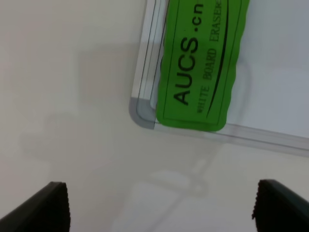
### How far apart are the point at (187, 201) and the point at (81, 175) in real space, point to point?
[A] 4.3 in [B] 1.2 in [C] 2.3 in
A

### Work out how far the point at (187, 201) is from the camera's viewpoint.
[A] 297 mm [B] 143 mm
A

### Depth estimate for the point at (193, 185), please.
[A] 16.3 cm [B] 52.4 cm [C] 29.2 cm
C

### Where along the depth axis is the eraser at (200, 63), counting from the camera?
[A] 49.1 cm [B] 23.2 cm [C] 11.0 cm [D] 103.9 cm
B

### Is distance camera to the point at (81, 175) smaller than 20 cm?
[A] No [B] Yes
A

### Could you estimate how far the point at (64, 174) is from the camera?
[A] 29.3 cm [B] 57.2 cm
A

